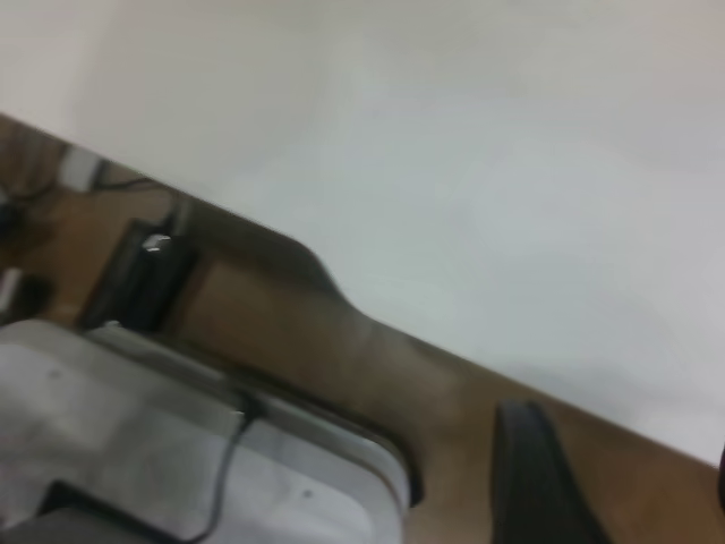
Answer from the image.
What is the depth value of the spot at pixel (148, 34) (cm)? Format: JSON
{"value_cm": 43.7}
Estimate the distance between the camera and the spot at pixel (542, 26). [cm] Format: JSON
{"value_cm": 40.3}
Distance of the spot at pixel (392, 256) from the lens (cm)? Format: JSON
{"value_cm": 40.1}
Looking at this photo, what's the depth of the spot at pixel (602, 372) (cm)? Format: JSON
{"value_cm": 38.0}
Tell me the distance from the viewpoint to the spot at pixel (428, 59). [cm] Format: JSON
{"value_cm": 41.0}
